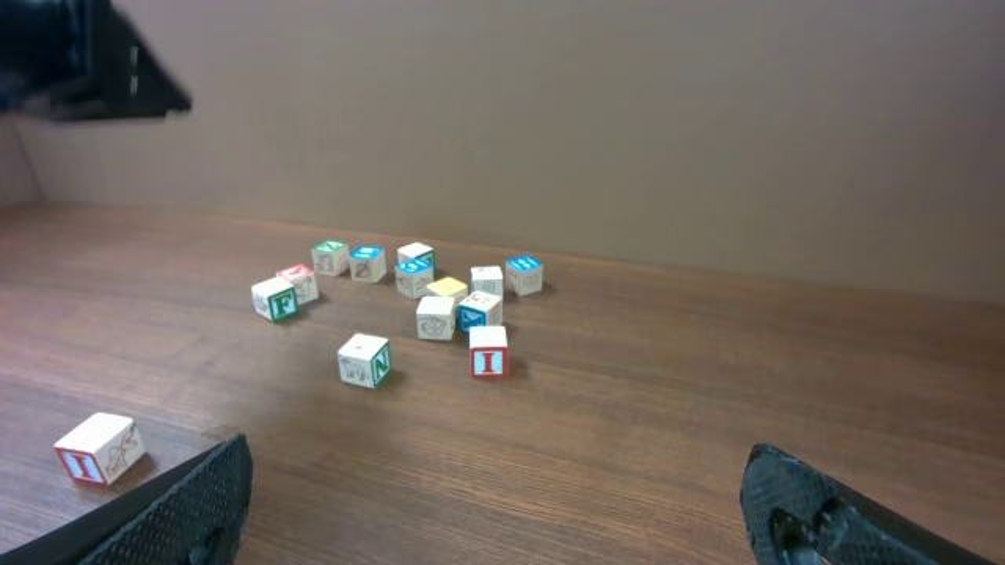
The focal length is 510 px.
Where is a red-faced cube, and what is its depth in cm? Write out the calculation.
Pixel: (487, 346)
Edge pixels: (489, 327), (489, 379)
Apparent size = 379 - 327 = 52 px
True size ~ 4.2 cm
Distance = focal length * true size / apparent size = 510 * 4.2 / 52 = 41.2 cm
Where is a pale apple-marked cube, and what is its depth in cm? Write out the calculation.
Pixel: (274, 292)
Edge pixels: (268, 279), (282, 319)
Apparent size = sqrt((282 - 268)**2 + (319 - 279)**2) = 42 px
True size ~ 4.2 cm
Distance = focal length * true size / apparent size = 510 * 4.2 / 42 = 51.0 cm
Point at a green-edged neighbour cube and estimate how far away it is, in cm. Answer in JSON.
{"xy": [416, 250], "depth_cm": 57.0}
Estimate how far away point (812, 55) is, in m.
0.48
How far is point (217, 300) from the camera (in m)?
0.53
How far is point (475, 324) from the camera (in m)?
0.46
